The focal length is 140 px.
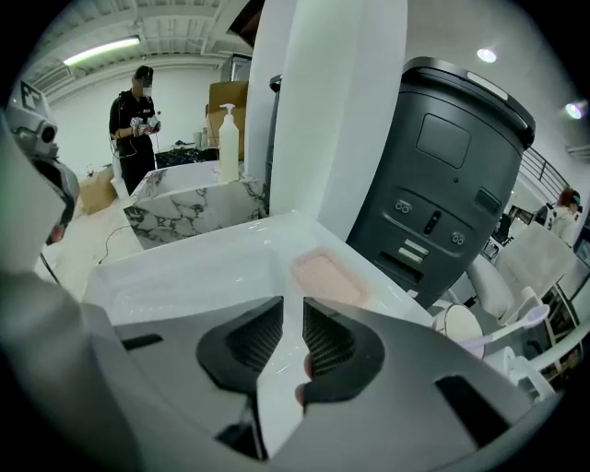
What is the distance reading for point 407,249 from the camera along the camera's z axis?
431 mm

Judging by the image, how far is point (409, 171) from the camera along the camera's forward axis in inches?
13.61

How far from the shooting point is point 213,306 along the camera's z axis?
0.563ft

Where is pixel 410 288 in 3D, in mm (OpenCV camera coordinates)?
(492, 241, 466)

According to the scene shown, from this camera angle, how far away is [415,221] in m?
0.387

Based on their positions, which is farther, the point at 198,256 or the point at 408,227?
the point at 408,227

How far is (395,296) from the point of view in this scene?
18.4 centimetres

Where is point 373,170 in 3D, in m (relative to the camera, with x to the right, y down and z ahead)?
(0.235, -0.184, 0.363)

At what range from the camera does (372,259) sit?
21.12 inches

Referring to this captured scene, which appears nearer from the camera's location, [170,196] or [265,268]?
[265,268]

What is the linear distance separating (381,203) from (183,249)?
573 mm

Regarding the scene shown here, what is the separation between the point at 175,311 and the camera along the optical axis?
0.139 metres

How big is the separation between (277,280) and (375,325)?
17.6 cm

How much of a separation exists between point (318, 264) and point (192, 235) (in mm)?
461

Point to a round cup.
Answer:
[456, 327]

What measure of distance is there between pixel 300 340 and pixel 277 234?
195 millimetres

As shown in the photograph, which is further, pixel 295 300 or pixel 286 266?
pixel 286 266

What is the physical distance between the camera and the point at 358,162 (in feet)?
0.952

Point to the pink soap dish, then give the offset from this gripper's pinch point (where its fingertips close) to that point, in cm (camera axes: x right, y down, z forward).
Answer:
(329, 276), offset (6.5, 2.2, 11.8)
